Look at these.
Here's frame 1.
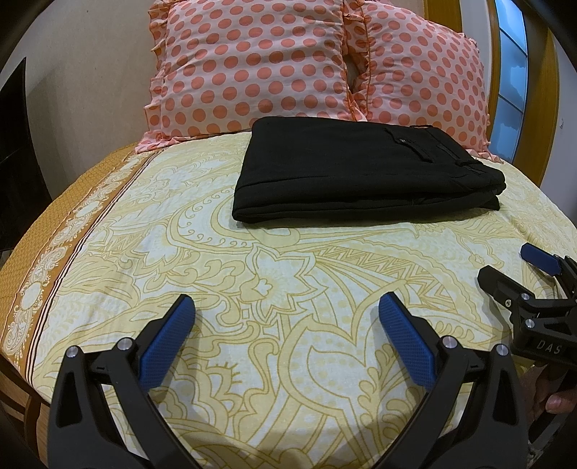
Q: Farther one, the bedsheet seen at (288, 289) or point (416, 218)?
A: Point (416, 218).
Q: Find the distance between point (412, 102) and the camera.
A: 361 millimeters.
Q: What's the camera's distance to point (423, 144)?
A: 262 millimeters.
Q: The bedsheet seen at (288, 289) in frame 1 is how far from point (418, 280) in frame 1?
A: 85 millimeters.
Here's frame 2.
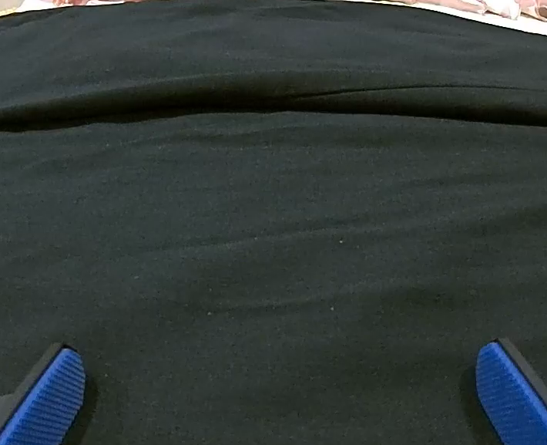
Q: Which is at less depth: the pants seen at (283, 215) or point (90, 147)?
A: The pants seen at (283, 215).
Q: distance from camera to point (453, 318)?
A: 116 millimeters.
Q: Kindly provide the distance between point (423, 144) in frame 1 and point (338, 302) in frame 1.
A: 281 millimeters.
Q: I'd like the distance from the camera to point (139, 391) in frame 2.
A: 102 millimeters.
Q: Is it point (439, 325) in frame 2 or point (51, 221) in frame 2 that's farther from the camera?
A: Point (51, 221) in frame 2.
